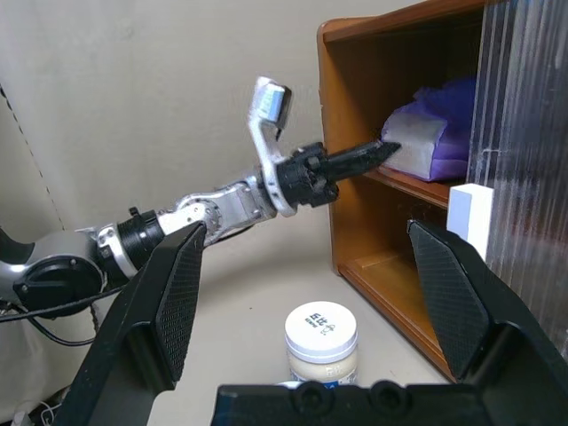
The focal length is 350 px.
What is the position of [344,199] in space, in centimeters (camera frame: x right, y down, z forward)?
(7.8, -1.6, 41.9)

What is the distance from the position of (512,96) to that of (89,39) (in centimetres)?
89.8

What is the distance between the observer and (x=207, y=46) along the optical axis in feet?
2.874

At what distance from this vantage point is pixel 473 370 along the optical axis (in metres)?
0.076

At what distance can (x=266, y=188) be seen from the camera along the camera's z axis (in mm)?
342

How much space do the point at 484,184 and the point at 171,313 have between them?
8.76 inches

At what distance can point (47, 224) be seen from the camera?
894mm

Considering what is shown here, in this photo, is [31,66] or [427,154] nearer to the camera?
[427,154]

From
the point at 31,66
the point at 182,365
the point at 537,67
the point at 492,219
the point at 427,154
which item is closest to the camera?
the point at 182,365

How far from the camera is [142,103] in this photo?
2.869 ft

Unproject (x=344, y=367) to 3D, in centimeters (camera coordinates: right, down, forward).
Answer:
(4.8, 11.3, 25.4)

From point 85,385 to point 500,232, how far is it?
242 mm

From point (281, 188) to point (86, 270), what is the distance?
0.188 m

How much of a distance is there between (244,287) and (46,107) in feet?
2.318

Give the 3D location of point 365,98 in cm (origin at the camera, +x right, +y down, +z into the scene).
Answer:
(9.6, -12.7, 38.9)

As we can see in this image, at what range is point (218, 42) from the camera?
0.880 m

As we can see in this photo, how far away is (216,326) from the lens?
40.5 cm

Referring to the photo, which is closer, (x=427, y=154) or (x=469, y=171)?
(x=469, y=171)

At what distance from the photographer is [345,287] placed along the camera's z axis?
0.438m

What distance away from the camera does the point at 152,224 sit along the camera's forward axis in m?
0.334

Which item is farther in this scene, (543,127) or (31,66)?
(31,66)

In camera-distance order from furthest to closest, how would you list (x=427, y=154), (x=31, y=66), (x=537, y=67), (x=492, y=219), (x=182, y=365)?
(x=31, y=66) > (x=427, y=154) > (x=492, y=219) > (x=537, y=67) > (x=182, y=365)

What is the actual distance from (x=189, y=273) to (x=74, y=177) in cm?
93.8
